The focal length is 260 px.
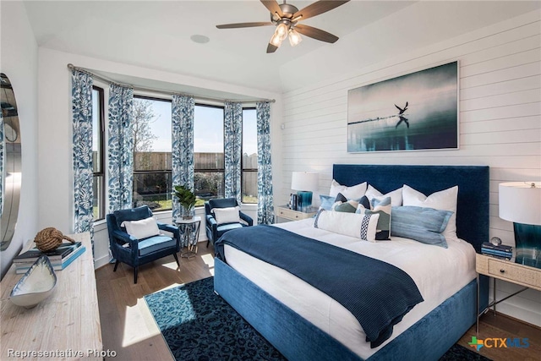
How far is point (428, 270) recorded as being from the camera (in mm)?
2082

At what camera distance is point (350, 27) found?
3408 millimetres

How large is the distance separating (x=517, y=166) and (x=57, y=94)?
17.4 feet

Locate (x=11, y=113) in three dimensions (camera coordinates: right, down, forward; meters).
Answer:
(-1.85, -0.48, 1.88)

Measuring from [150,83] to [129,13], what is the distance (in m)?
1.31

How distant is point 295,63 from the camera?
457 cm

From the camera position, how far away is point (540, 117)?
8.12 feet

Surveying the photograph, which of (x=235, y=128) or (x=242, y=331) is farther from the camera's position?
(x=235, y=128)

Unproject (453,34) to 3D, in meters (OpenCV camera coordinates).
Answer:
(2.09, -1.67, 3.00)

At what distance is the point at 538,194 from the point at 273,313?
7.45 feet

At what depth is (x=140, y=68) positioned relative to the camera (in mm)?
4004

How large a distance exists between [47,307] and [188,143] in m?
3.78

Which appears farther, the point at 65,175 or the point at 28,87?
the point at 65,175

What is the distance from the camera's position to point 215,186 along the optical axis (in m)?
5.50

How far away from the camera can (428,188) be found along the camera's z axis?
3174 millimetres

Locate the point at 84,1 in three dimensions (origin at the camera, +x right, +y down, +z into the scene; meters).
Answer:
(-1.97, -1.90, 2.78)

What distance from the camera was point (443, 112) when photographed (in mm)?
3129

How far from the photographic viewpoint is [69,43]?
3273mm

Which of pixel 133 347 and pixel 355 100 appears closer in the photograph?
pixel 133 347

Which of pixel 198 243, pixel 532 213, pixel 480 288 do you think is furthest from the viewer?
pixel 198 243

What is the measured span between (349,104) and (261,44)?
1.63m

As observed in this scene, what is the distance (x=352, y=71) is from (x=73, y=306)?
4.34 meters

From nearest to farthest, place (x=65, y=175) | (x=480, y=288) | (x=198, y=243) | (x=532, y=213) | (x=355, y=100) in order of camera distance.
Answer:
(x=532, y=213) < (x=480, y=288) < (x=65, y=175) < (x=355, y=100) < (x=198, y=243)
